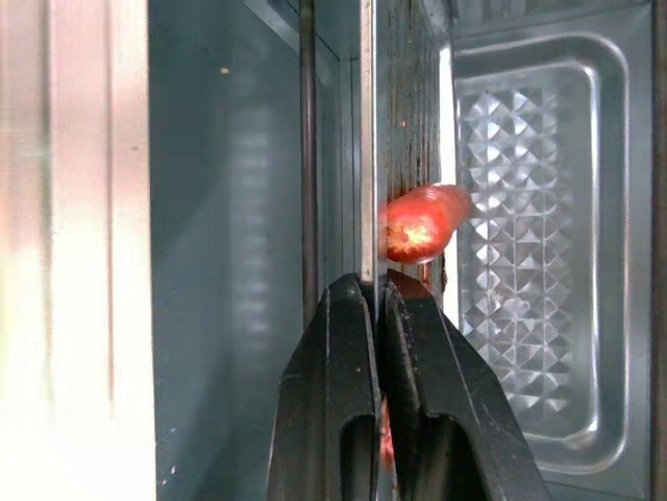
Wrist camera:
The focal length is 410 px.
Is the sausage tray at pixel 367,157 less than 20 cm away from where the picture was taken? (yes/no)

Yes

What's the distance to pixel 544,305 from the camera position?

About 26.4 cm from the camera.

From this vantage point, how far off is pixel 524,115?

It's 26.8 cm away.

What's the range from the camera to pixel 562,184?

Depth: 25.8 cm.

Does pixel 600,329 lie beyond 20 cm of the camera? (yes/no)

Yes

